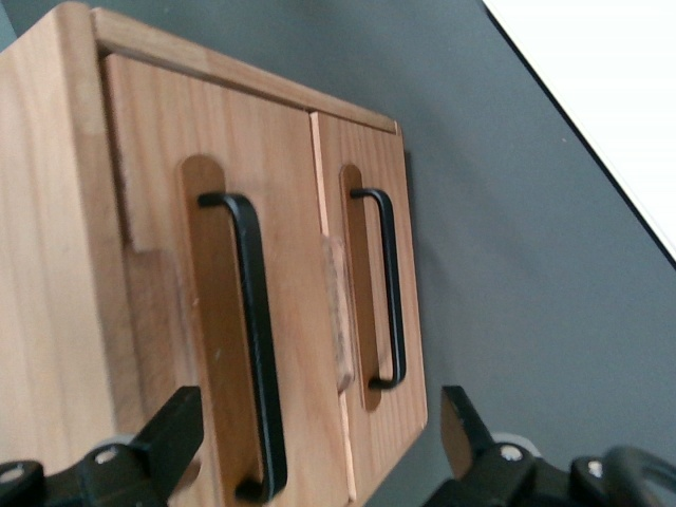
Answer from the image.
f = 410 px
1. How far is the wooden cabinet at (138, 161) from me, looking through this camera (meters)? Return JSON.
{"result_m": 0.181}
